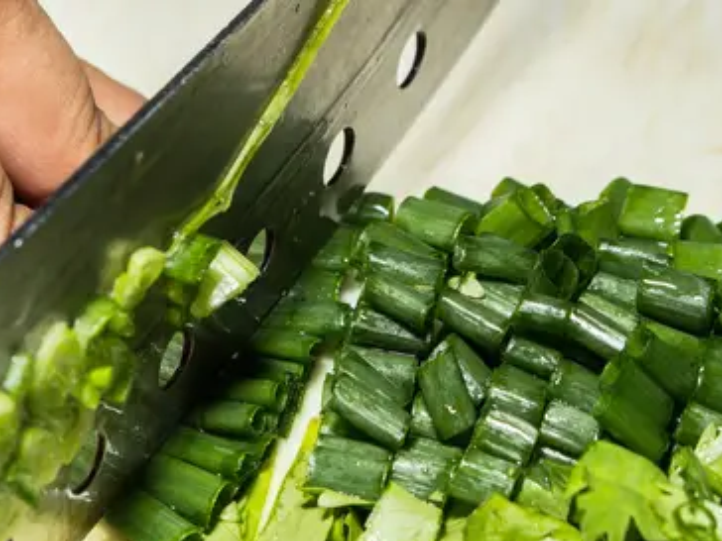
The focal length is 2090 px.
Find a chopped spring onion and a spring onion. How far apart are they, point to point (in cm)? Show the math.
Chopped spring onion: pixel (217, 452), depth ≈ 29.7 cm
Spring onion: pixel (633, 409), depth ≈ 28.5 cm
Gap across the image ≈ 5.7 cm
Depth gap = 29.7 − 28.5 = 1.2 cm
Distance = √(gap across the image² + depth gap²) = √(5.7² + 1.2²) = 5.8 cm
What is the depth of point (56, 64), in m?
0.30
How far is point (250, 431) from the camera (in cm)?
29.8
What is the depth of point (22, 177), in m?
0.30
